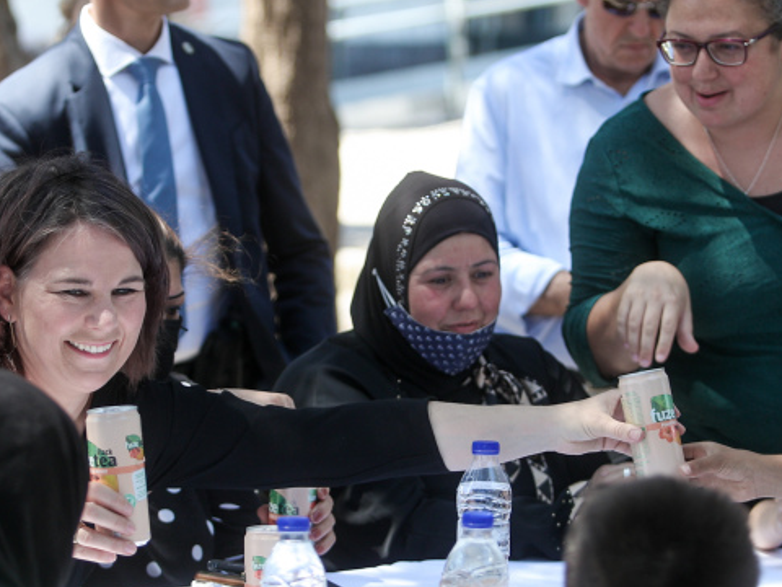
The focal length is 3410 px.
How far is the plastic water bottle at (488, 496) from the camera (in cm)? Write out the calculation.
Endpoints: (498, 442), (498, 548)
Actual span ≈ 19.0 cm
Span in the image = 548 - 442 = 106 px
Distance from the camera = focal length * actual span / span in the image = 3410 * 19.0 / 106 = 611.2 cm
